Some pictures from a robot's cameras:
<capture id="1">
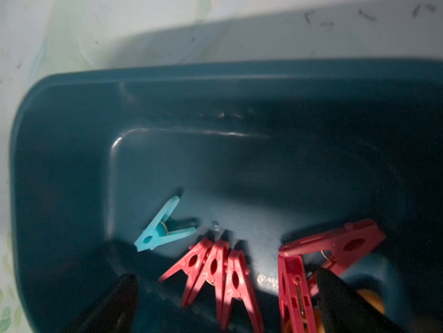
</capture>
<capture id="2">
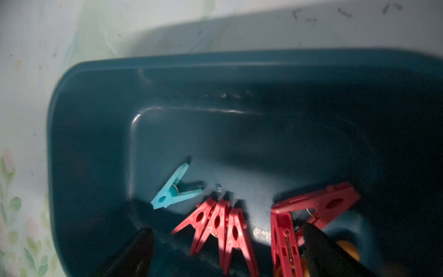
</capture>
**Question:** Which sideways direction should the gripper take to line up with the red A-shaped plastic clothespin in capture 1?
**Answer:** right

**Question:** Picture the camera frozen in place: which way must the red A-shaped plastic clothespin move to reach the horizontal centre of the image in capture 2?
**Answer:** left

